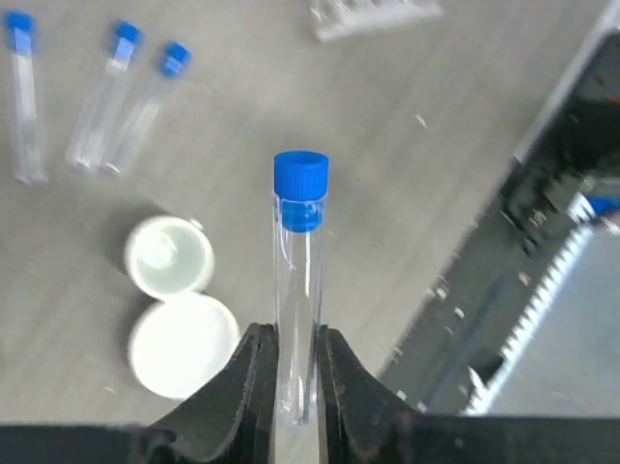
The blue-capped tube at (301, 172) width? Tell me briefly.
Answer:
Measured across, the blue-capped tube at (301, 172) comes to 1.2 centimetres.
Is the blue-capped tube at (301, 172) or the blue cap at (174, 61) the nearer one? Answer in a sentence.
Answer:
Comparing the blue-capped tube at (301, 172) and the blue cap at (174, 61), the smaller distance from the camera belongs to the blue-capped tube.
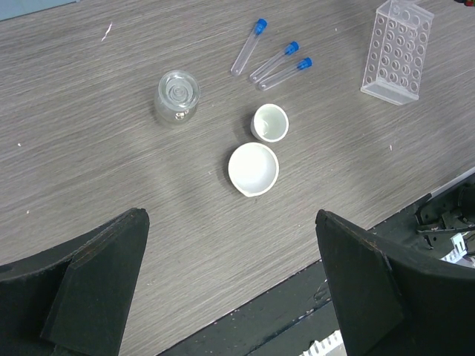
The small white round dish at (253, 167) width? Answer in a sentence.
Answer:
Measured across, the small white round dish at (253, 167) comes to 6.5 centimetres.
